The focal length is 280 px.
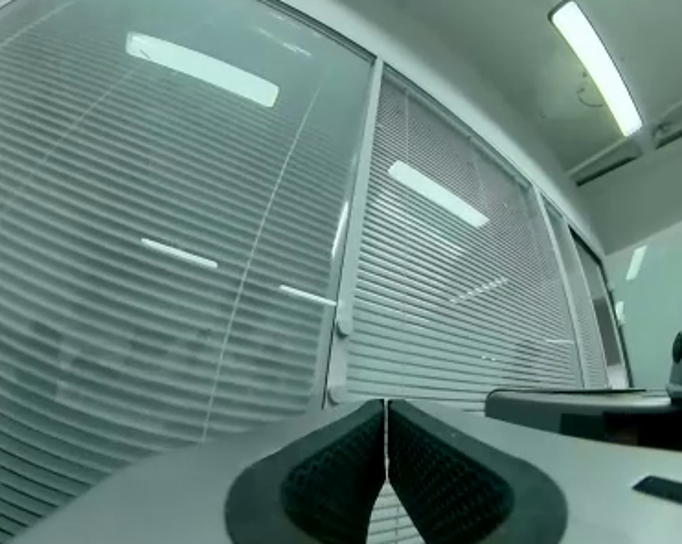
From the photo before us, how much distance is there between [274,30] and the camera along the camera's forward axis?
2.470ft

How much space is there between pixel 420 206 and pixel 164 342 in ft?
2.210

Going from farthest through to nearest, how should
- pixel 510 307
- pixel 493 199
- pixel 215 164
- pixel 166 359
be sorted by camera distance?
pixel 493 199
pixel 510 307
pixel 215 164
pixel 166 359

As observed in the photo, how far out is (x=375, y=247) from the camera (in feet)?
2.001

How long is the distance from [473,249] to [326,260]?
520mm

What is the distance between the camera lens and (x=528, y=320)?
81.3cm

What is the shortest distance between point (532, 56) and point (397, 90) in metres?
2.028

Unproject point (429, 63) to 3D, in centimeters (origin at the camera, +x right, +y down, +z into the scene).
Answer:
(47.8, -122.9, 133.5)

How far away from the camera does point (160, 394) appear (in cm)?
33.4

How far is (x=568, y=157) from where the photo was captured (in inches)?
98.50

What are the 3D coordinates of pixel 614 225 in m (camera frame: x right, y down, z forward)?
(2.974, -0.520, 2.150)

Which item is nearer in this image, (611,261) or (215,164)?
(215,164)

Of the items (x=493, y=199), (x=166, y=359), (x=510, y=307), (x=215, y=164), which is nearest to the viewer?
(x=166, y=359)

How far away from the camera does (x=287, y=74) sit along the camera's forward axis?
696 mm

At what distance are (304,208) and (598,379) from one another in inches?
57.71

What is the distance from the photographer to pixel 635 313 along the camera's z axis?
1512 mm

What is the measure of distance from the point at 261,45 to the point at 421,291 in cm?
84.8

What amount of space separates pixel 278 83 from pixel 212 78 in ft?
0.579

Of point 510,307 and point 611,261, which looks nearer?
point 510,307

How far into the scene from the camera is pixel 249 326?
428 millimetres

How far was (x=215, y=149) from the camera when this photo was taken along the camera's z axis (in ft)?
1.664

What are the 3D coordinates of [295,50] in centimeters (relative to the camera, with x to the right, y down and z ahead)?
(-17.0, -70.8, 75.8)

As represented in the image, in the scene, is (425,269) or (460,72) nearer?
(425,269)
